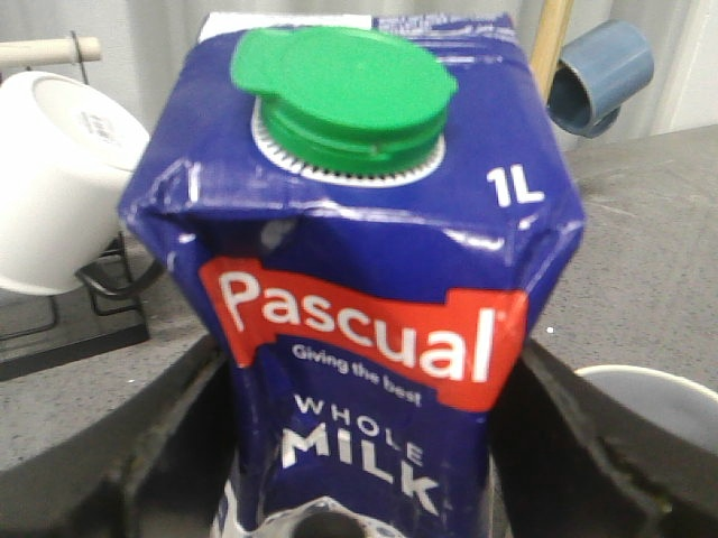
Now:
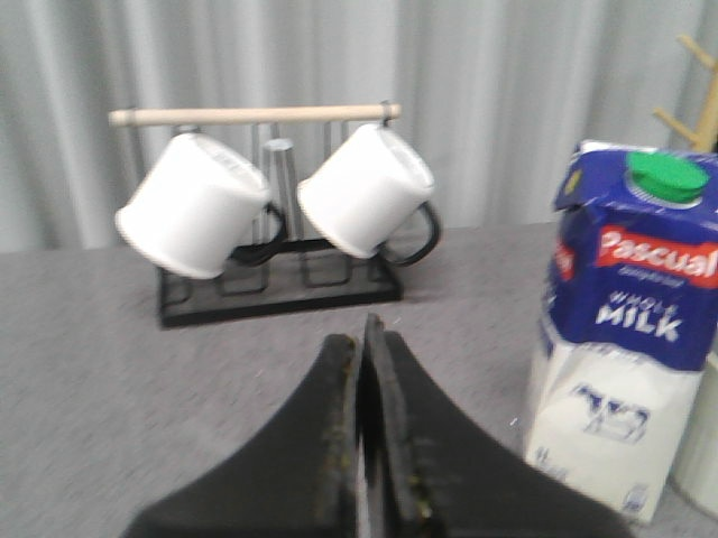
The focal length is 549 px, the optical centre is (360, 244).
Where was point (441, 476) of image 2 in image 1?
on the gripper
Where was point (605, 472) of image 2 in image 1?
out of view
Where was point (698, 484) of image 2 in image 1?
out of view
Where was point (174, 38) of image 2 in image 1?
out of view
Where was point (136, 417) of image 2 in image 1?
out of view
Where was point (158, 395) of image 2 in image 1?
out of view
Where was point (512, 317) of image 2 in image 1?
hidden
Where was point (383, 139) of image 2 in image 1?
[45, 97]
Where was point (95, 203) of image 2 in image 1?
out of view
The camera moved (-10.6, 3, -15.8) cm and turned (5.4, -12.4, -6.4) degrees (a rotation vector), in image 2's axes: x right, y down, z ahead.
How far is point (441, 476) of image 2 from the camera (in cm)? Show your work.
Match in image 1: it moves with the camera, so can't triangulate
Depth ~ 6.6 cm
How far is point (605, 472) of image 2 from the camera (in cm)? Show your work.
Match in image 1: out of view, so can't triangulate
Depth ~ 30.7 cm
